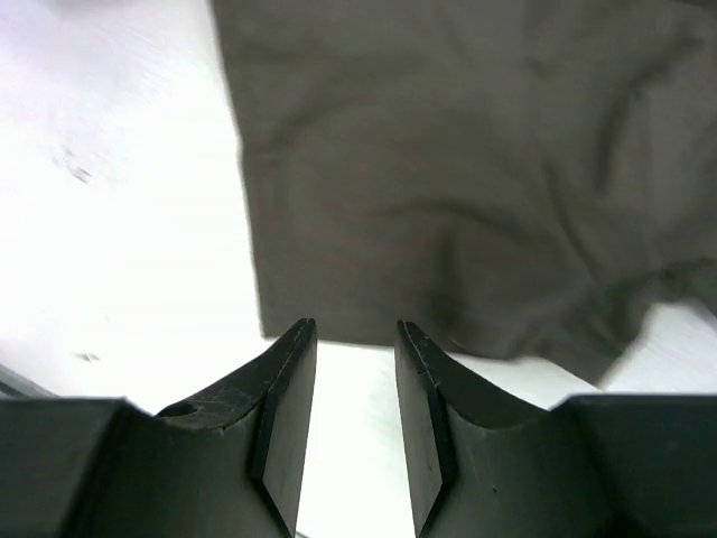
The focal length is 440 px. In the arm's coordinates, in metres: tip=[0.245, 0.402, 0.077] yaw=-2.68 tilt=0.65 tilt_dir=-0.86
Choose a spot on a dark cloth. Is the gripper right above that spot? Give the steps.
Dark cloth: at (486, 173)
Going straight down, the gripper lands at: (373, 280)
Offset right in the image ≈ 0.050 m
Offset up in the image ≈ 0.052 m
Image right, in the arm's axes = (cos(yaw), sin(yaw)) = (cos(-2.68), sin(-2.68)) = (-0.895, -0.445)
Image up, in the arm's axes = (-sin(yaw), cos(yaw)) = (0.445, -0.895)
Move = offset right · image right + offset up · image up = 0.050 · (-0.895, -0.445) + 0.052 · (0.445, -0.895) = (-0.022, -0.069) m
New position = tip + move = (0.245, 0.402) + (-0.022, -0.069) = (0.223, 0.333) m
Length of the move = √((-0.022)² + (-0.069)²) = 0.072 m
Lined up (within 0.02 m)? 0.072 ≥ 0.02, so no
